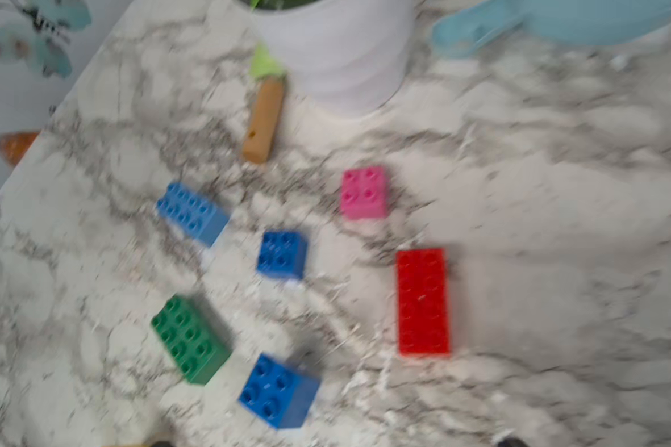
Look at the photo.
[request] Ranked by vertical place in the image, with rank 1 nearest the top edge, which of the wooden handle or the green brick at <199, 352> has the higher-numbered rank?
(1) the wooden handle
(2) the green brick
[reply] 2
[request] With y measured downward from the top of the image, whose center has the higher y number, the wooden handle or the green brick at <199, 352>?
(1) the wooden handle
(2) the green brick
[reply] 2
